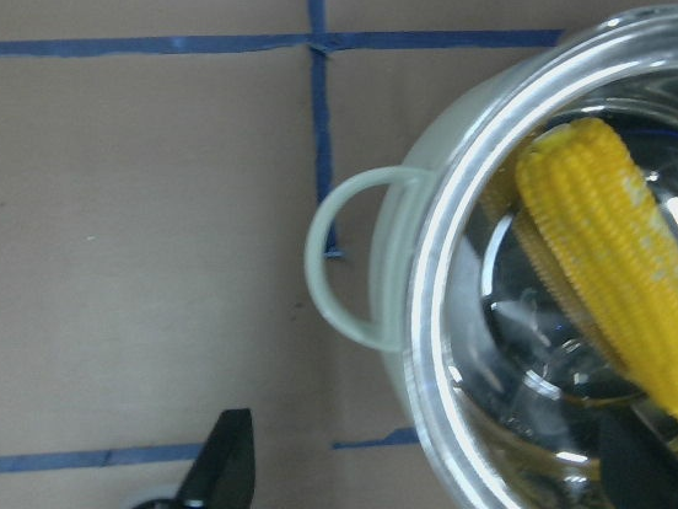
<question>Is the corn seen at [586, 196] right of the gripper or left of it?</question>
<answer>Right.</answer>
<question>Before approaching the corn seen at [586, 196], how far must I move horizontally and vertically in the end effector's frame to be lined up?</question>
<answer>Right: 88 millimeters; up: 55 millimeters.</answer>
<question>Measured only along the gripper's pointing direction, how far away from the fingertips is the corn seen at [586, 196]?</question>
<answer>118 millimeters.</answer>
